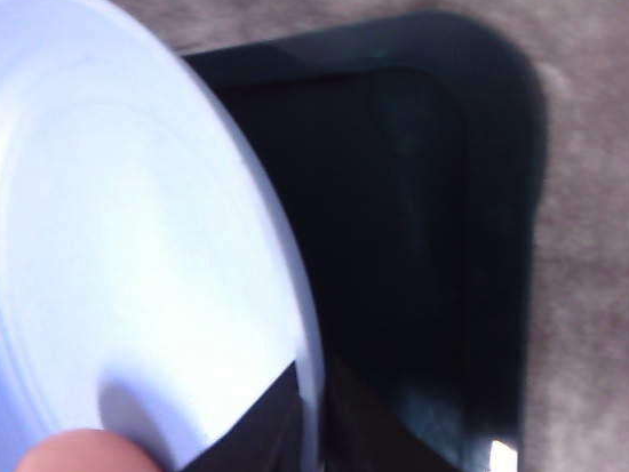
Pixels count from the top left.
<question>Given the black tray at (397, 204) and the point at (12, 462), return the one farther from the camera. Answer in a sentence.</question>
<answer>It would be the point at (12, 462).</answer>
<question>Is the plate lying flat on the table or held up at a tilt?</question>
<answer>The plate appears to be held up at a tilt.</answer>
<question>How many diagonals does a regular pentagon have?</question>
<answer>Five diagonals</answer>
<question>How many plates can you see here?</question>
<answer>Just one</answer>
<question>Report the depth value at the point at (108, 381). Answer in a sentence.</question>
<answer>It's 186 millimetres away.</answer>
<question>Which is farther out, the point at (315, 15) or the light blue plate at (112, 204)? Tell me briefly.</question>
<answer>The light blue plate at (112, 204), I'd say.</answer>
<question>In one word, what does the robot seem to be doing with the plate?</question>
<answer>Moving</answer>
